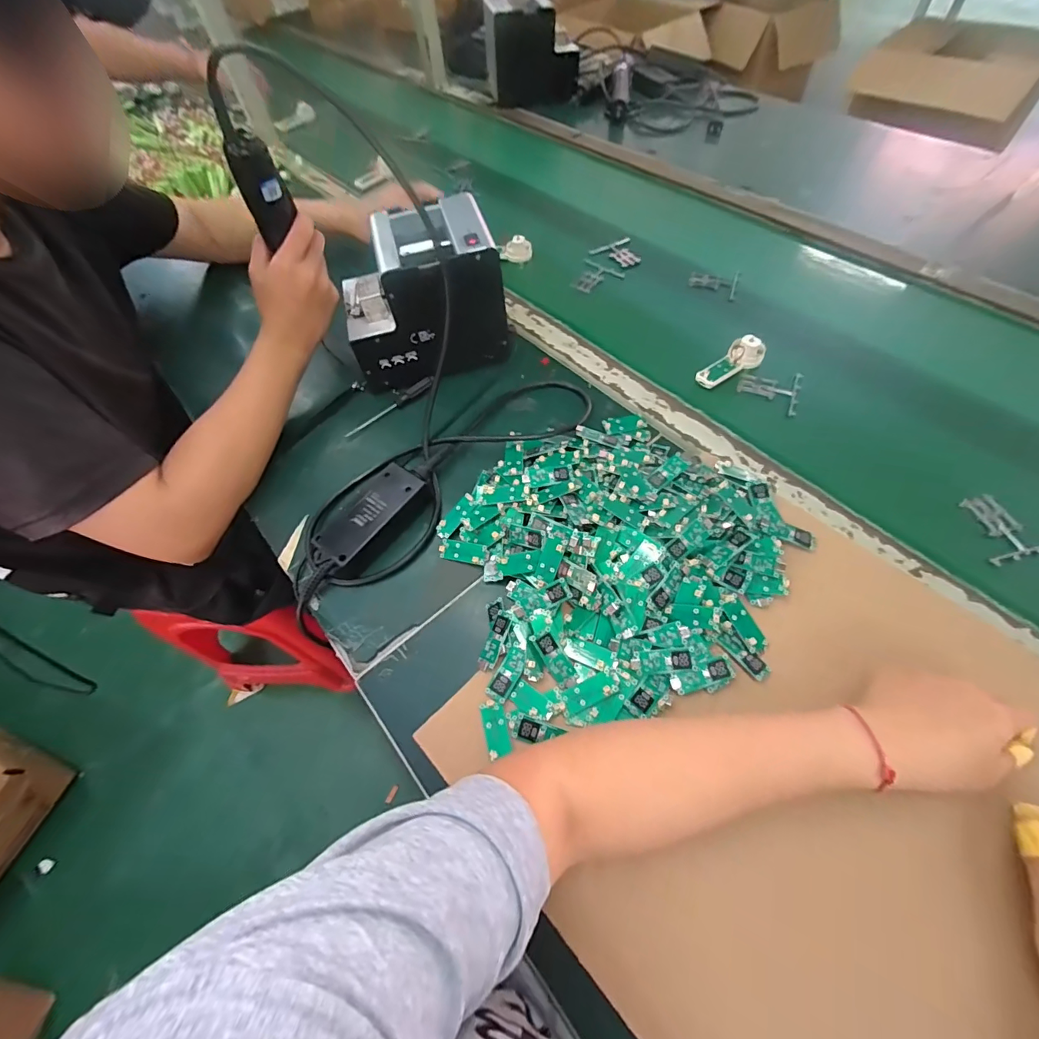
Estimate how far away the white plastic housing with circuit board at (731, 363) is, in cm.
54.2
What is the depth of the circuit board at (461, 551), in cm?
44.3
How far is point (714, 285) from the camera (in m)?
0.645
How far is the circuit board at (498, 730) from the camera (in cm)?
36.1
